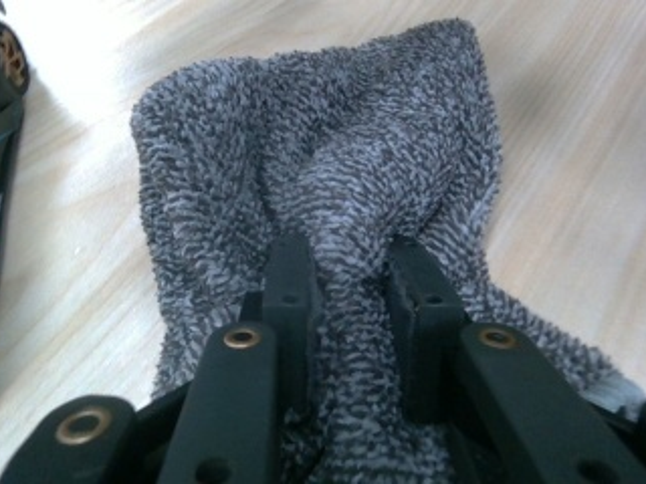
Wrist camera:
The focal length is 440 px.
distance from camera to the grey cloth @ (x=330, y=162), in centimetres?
The depth of the grey cloth @ (x=330, y=162) is 9.8 cm.
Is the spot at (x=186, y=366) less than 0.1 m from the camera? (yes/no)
yes
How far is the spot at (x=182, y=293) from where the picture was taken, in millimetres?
The distance from the camera to the spot at (x=182, y=293) is 91 mm.
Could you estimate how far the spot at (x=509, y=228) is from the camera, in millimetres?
Along the camera's viewing axis, the spot at (x=509, y=228) is 139 mm out.
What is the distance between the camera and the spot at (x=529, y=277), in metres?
The estimated depth of the spot at (x=529, y=277) from the camera is 0.132 m.
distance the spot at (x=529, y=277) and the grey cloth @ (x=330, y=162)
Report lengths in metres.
The estimated distance from the grey cloth @ (x=330, y=162) to the spot at (x=529, y=277) is 0.074 m.
